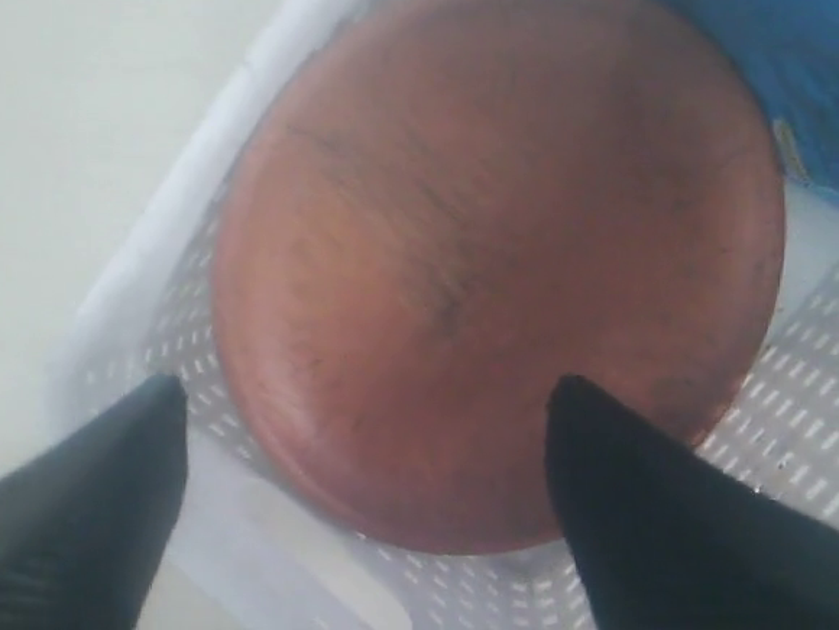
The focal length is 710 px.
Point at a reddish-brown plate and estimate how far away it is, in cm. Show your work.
Pixel: (492, 255)
Endpoints: (243, 418), (747, 91)
Size in the image = sqrt((747 - 243)^2 + (418 - 91)^2) = 601 px
Actual size: about 14.3 cm
Depth = focal length * actual size / size in the image = 710 * 14.3 / 601 = 16.9 cm
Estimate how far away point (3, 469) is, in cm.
25.8
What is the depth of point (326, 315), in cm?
17.1
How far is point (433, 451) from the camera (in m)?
0.180
